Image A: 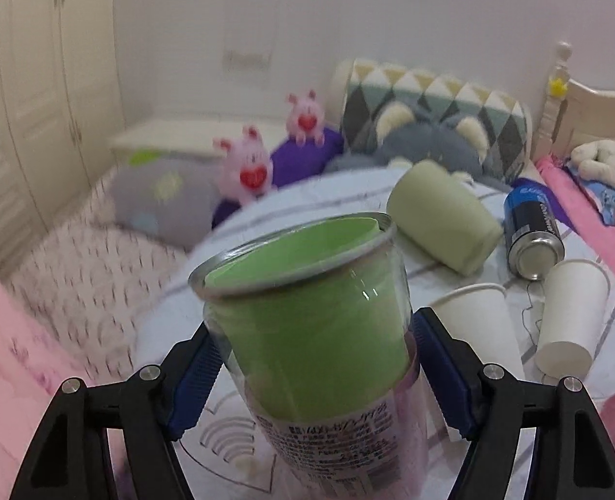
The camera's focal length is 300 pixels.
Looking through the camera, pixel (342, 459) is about 3.0 inches away.
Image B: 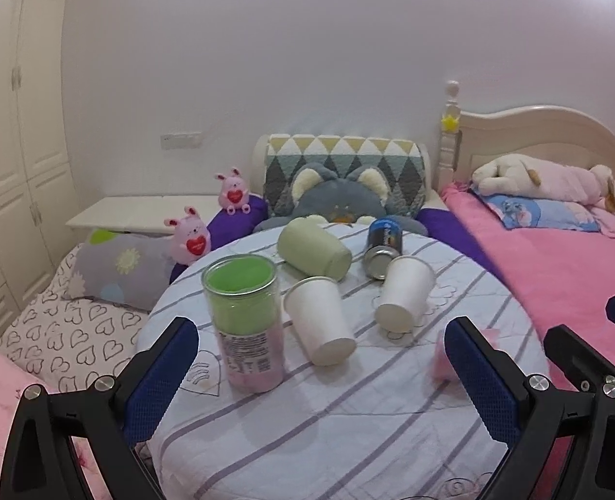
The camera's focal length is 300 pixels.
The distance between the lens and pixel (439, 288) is 17.3 inches.
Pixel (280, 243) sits 18.8 inches from the camera.
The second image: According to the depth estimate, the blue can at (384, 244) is 17.4 inches from the camera.
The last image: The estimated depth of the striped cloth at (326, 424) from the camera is 10.0 inches.
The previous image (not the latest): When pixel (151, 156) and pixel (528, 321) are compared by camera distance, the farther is pixel (151, 156).
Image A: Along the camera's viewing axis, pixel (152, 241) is 36.0 inches out.
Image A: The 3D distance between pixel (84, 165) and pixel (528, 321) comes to 77.9 inches.
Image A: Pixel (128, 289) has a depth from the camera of 30.0 inches.
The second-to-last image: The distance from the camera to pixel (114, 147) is 46.8 inches.
